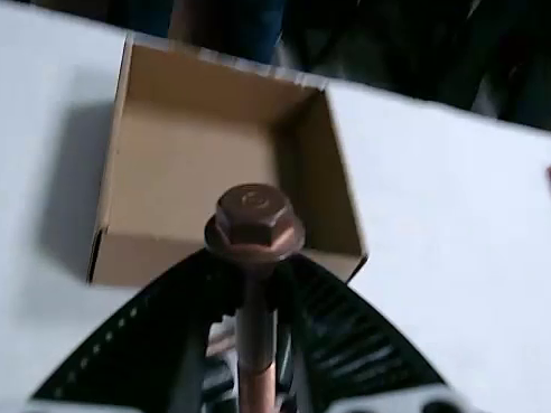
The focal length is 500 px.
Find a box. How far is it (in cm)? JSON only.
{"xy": [202, 127], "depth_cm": 41.8}
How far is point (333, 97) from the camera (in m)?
0.519
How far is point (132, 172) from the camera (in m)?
0.367
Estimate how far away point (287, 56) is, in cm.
190.0
